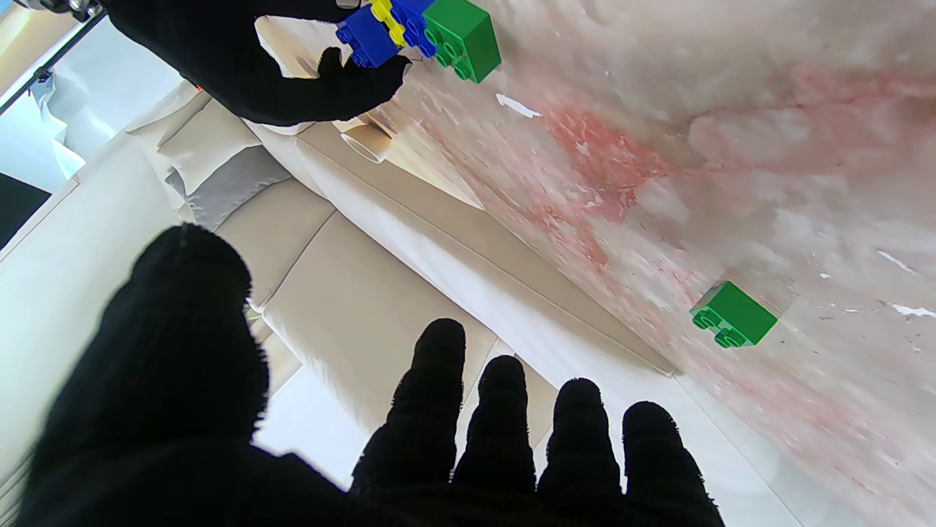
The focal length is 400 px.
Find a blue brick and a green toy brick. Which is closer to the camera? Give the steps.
Blue brick: at (362, 31), depth ~ 24.9 cm
Green toy brick: at (729, 313), depth ~ 21.9 cm
Depths: 21.9 < 24.9
Answer: green toy brick
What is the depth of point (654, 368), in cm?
49.5
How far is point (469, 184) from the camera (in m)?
0.523
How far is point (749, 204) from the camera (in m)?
0.162
